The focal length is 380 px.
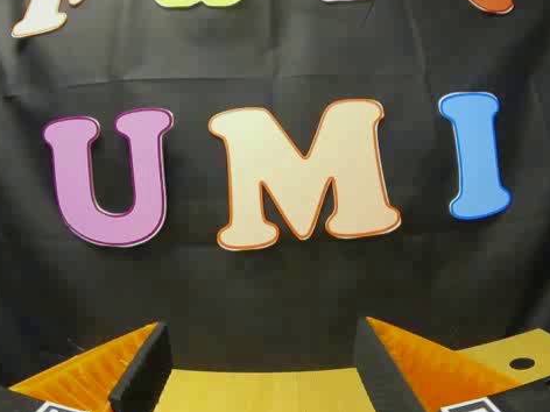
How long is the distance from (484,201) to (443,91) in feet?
0.84

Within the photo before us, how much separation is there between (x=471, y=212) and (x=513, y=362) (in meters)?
0.35

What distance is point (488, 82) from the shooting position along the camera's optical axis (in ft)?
2.11

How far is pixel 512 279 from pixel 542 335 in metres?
0.17

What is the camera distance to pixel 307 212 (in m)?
0.64

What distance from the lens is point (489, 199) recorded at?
0.65 meters

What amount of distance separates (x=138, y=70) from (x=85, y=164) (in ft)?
0.75

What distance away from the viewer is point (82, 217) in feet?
2.12

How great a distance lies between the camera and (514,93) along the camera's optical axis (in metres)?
0.65

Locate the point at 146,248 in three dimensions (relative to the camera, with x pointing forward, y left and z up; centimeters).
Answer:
(65.0, 23.3, -9.3)

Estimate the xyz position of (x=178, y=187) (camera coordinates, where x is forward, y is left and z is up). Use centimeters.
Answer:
(64.2, 17.0, 3.4)

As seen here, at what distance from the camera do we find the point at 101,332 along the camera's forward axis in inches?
26.42

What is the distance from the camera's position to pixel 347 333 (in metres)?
0.67

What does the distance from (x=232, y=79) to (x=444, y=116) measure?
1.338ft

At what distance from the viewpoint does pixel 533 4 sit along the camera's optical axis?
633 mm

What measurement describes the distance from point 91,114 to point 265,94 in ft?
1.10

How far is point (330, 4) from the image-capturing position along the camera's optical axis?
624 mm

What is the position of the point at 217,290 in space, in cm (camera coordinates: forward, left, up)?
(66.0, 10.3, -17.7)
